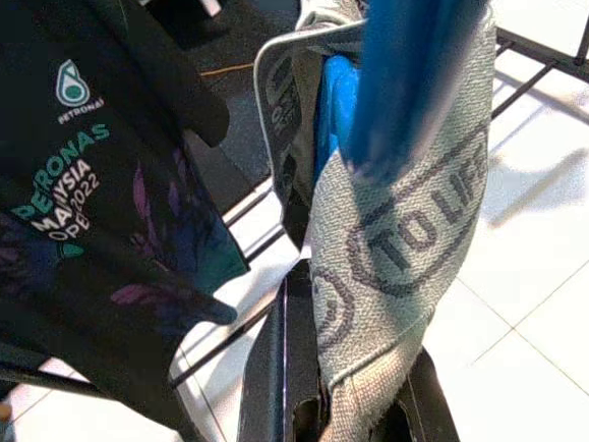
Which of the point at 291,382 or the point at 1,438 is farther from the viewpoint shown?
the point at 1,438

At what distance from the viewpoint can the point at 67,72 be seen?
1.329ft

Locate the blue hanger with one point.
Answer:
[404, 60]

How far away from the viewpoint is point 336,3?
112mm

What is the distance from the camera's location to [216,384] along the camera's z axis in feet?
2.897

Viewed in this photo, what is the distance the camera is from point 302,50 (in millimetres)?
95

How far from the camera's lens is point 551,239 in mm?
800

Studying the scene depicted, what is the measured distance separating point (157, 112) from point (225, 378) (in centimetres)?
59.6

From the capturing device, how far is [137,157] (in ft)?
1.636

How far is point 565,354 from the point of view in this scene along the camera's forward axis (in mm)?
704

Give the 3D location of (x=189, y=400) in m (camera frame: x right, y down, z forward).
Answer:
(-0.225, 0.383, 0.888)

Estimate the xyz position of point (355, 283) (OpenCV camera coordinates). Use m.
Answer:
(0.009, 0.010, 0.064)

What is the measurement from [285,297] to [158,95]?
0.470 m

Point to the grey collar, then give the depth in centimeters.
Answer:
[394, 232], 6.4 centimeters

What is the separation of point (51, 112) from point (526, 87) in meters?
0.964

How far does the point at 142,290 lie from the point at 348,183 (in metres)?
0.527

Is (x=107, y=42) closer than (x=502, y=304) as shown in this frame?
Yes

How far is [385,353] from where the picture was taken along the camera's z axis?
0.211 feet

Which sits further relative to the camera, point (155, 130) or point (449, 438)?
point (155, 130)
